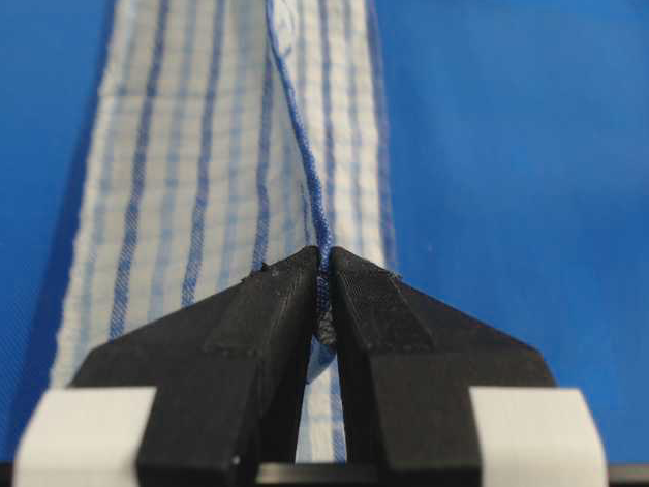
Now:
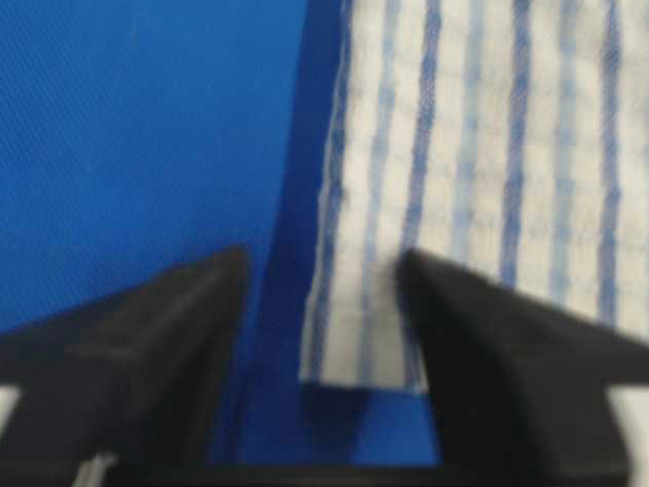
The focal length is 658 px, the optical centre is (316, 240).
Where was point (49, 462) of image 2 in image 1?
on the gripper
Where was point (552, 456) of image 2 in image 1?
on the gripper
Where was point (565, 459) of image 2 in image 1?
on the gripper
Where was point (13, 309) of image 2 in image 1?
out of view
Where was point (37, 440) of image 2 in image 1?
on the gripper
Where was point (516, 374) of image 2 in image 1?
on the gripper
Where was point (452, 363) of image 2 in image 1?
on the gripper
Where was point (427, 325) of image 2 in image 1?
on the gripper
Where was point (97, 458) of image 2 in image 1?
on the gripper
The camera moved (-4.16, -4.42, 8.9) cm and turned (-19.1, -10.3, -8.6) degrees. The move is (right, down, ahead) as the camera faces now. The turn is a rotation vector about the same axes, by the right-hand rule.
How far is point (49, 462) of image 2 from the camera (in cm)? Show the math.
In image 1: it moves with the camera, so can't triangulate
Depth by eye ~ 8.6 cm
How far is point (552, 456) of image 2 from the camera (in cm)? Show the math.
In image 1: it moves with the camera, so can't triangulate
Depth by eye ~ 8.5 cm
